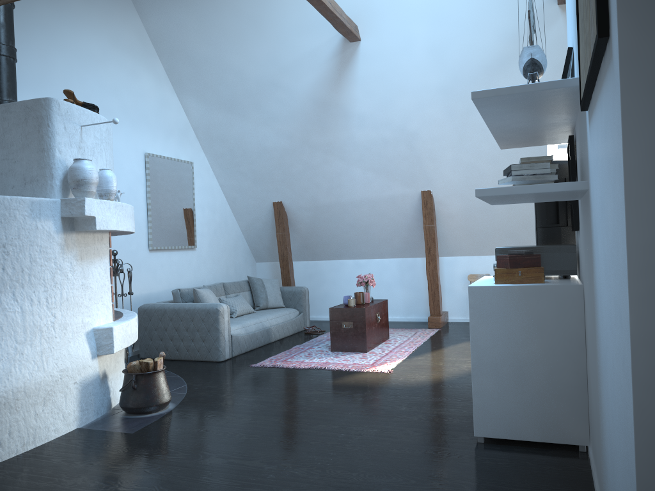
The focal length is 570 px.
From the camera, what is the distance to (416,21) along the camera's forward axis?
241 inches

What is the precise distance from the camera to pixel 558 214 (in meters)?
3.96

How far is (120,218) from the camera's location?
14.4 feet

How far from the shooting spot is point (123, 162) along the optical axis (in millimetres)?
6582

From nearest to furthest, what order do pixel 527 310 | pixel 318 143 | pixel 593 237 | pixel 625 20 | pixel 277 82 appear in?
pixel 625 20, pixel 593 237, pixel 527 310, pixel 277 82, pixel 318 143

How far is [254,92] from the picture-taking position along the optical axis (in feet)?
23.7

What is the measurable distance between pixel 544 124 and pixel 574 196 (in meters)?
0.62

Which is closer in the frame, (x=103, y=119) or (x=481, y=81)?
(x=103, y=119)

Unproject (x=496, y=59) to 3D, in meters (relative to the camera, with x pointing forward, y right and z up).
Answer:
(6.18, 1.84, 2.02)

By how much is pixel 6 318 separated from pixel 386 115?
15.9ft

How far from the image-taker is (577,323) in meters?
3.11

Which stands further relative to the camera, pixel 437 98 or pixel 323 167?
pixel 323 167

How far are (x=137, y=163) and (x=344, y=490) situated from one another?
5161 millimetres

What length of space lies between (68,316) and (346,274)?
533cm

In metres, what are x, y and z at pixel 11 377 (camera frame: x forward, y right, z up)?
(3.44, -1.91, -0.80)

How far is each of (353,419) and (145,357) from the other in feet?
10.9

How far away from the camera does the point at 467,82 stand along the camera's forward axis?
643 centimetres

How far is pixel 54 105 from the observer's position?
3.98 meters

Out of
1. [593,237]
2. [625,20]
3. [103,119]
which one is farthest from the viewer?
[103,119]

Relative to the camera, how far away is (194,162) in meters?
7.89

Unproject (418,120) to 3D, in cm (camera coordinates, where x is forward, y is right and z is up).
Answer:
(691, 111, 152)

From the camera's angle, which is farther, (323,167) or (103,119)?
(323,167)

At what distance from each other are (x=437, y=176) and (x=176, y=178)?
11.2ft
